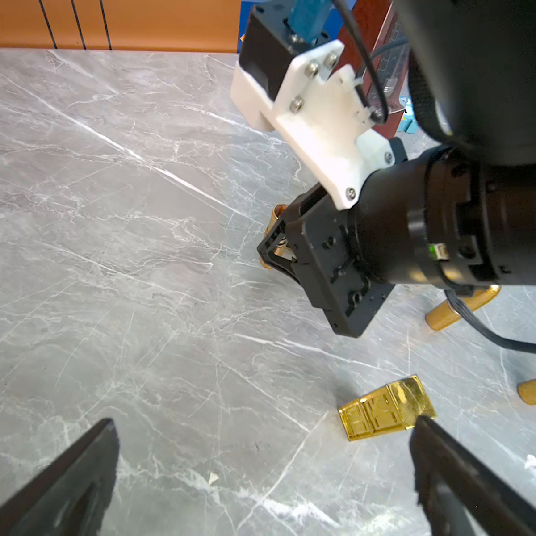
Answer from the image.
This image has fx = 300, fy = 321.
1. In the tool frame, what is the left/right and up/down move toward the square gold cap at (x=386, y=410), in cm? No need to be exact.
Move the gripper 7 centimeters right and 6 centimeters down.
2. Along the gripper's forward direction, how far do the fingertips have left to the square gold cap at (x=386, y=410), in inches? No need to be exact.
That'd be 2 inches.
